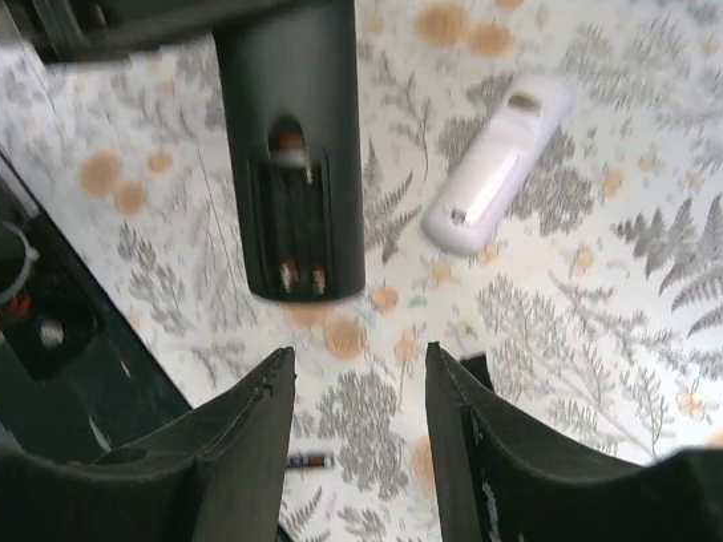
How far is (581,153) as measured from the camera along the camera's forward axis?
14.32 inches

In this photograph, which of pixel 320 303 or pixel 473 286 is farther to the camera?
pixel 473 286

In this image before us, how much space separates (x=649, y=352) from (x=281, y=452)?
28.4cm

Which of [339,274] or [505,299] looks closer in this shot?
[339,274]

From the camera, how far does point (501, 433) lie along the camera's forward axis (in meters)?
0.085

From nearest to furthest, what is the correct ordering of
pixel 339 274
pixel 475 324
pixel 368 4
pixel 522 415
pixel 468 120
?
pixel 522 415, pixel 339 274, pixel 475 324, pixel 468 120, pixel 368 4

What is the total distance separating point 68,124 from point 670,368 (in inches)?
19.90

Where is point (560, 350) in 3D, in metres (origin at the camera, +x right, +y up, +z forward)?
(0.128, -0.051, 0.334)

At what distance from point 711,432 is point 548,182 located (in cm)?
18.7

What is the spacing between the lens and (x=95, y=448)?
14.93 inches

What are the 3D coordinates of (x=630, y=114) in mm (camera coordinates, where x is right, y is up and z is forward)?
(187, 108, 364)

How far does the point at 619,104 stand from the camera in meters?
0.367

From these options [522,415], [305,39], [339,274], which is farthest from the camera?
[339,274]

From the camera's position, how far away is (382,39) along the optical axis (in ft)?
1.369

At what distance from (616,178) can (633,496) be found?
0.358 m

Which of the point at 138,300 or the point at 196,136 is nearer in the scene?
the point at 138,300

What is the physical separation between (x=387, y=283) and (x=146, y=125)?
0.816 ft

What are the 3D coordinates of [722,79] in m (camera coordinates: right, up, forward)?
(0.247, 0.131, 0.357)

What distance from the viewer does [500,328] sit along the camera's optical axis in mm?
345

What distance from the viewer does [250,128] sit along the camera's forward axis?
17.6 centimetres

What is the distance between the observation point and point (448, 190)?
35.6 centimetres

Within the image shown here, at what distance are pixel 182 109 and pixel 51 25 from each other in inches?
12.06

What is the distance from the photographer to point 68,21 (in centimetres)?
14.5
